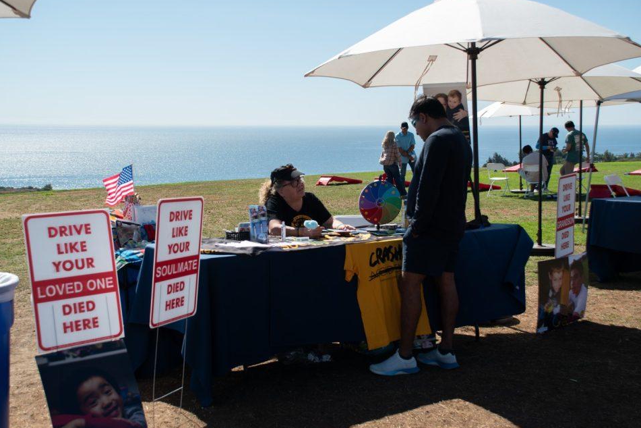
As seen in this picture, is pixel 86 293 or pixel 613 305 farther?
pixel 613 305

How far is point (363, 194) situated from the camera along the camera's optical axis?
4.85 m

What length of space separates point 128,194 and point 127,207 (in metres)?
0.32

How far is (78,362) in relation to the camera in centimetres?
276

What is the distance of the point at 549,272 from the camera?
5.06 m

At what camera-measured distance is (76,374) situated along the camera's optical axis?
2742mm

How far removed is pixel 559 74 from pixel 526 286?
2.27 meters

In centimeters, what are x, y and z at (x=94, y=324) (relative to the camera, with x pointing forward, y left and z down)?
(290, 110, 53)

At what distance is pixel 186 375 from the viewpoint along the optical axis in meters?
4.38

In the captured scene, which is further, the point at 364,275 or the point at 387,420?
the point at 364,275

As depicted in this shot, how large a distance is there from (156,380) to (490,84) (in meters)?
4.55

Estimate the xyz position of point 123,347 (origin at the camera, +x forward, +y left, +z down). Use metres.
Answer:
(2.86, 0.95, 0.64)

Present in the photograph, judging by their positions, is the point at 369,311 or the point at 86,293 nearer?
the point at 86,293

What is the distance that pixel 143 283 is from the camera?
13.2 ft

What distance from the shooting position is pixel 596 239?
22.2 feet

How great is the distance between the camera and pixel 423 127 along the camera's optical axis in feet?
13.7

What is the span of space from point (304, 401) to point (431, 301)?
1332 mm

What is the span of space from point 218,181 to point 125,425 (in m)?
20.3

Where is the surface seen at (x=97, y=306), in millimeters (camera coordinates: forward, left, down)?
(2918, 1088, 448)

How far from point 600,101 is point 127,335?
826 centimetres

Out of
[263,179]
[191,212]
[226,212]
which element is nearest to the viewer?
[191,212]

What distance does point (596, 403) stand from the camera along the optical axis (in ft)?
12.4

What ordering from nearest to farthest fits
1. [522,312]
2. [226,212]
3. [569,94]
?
1. [522,312]
2. [569,94]
3. [226,212]
